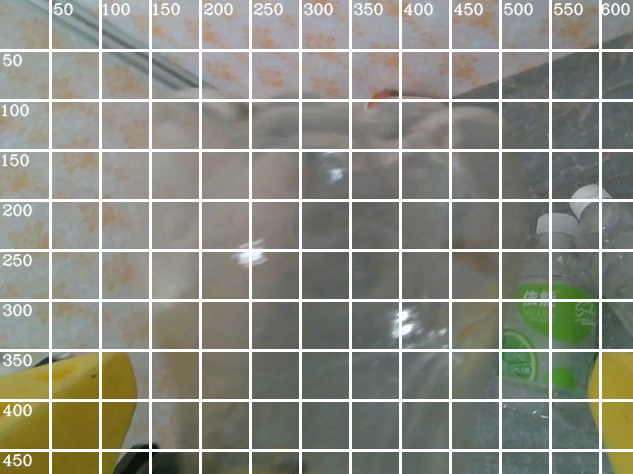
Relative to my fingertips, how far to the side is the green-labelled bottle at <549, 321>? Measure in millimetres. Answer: 135 to the right
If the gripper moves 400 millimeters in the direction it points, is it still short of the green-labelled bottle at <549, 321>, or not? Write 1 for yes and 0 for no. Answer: 0
